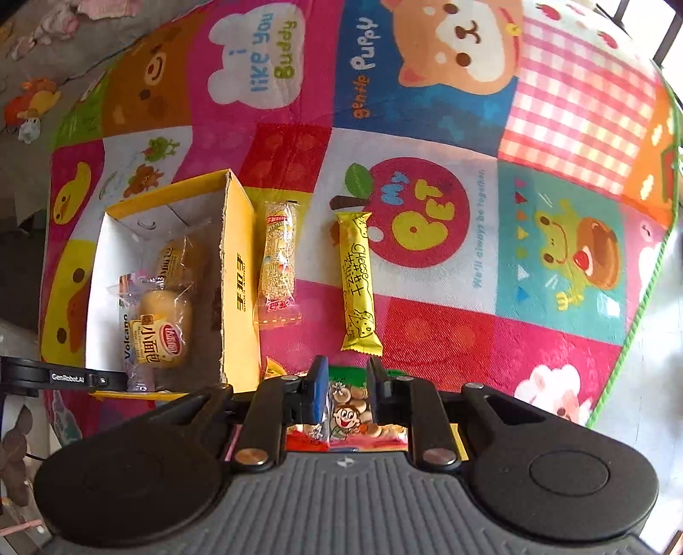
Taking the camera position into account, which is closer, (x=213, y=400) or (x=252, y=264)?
(x=213, y=400)

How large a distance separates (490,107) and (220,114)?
33.1 cm

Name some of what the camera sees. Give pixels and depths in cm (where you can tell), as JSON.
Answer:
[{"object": "bright cartoon play mat", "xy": [426, 127], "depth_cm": 32.8}, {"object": "yellow cardboard box", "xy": [240, 281], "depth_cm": 25.5}, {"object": "clear-wrapped puffed rice bar", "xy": [278, 266]}, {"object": "yellow cheese bar", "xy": [358, 284], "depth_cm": 27.9}]

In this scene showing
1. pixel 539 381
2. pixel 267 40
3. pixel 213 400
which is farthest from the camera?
pixel 267 40

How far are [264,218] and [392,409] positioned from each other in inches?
10.80

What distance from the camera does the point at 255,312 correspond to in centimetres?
27.8

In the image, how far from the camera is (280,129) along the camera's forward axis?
0.360 meters

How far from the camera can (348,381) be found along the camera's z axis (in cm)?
26.1

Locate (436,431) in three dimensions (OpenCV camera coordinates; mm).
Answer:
(21, 33, 66)

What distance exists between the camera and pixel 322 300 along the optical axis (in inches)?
11.64

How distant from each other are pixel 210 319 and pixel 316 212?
15.1 centimetres

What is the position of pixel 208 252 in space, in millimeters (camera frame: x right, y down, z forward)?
(-133, -35, 291)

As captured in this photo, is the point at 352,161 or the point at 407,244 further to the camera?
the point at 352,161

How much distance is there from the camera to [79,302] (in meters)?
0.316

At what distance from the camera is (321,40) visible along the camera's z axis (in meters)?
0.275

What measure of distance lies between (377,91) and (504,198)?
184 mm

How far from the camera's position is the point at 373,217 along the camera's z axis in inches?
12.42

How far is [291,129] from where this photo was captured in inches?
14.11
